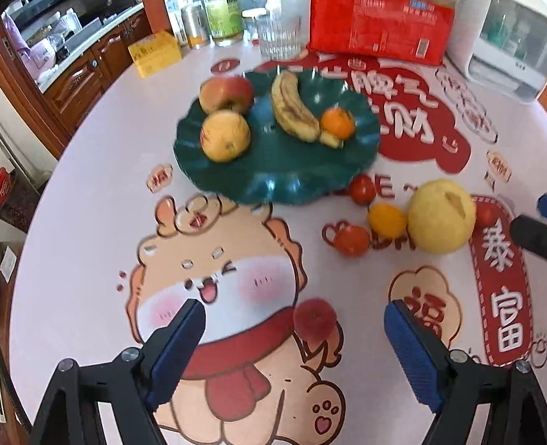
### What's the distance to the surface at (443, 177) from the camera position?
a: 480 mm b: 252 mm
b

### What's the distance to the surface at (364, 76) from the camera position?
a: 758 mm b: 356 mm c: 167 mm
b

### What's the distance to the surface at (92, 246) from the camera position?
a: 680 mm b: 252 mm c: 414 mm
b

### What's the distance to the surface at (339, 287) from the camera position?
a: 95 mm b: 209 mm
b

